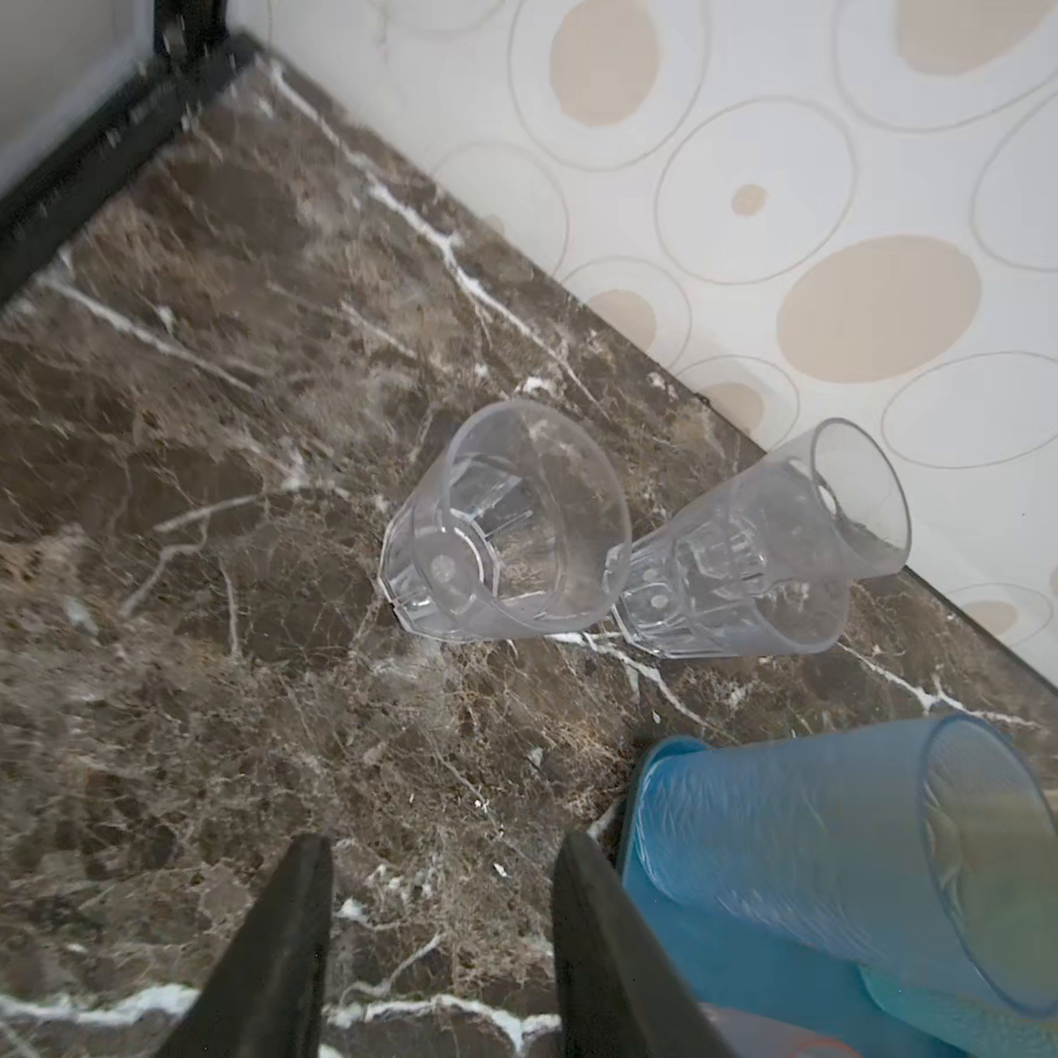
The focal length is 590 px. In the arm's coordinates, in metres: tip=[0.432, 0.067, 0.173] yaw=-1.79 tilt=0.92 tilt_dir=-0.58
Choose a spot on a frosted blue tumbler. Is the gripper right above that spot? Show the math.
Frosted blue tumbler: pixel (875, 839)
Going straight down, the gripper lands at: (256, 821)
Gap right in the image ≈ 0.170 m
Gap up in the image ≈ -0.004 m
Image right, in the arm's axes = (cos(yaw), sin(yaw)) = (cos(-1.79), sin(-1.79)) = (-0.217, -0.976)
Image up, in the arm's axes = (-sin(yaw), cos(yaw)) = (0.976, -0.217)
Move = gap right × image right + gap up × image up = 0.170 × (-0.217, -0.976) + (-0.004) × (0.976, -0.217) = (-0.041, -0.165) m
Target = tip + move = (0.432, 0.067) + (-0.041, -0.165) = (0.391, -0.098) m
Distance to move = √((-0.041)² + (-0.165)²) = 0.170 m
Lined up (within 0.02 m)? 0.170 ≥ 0.02, so no
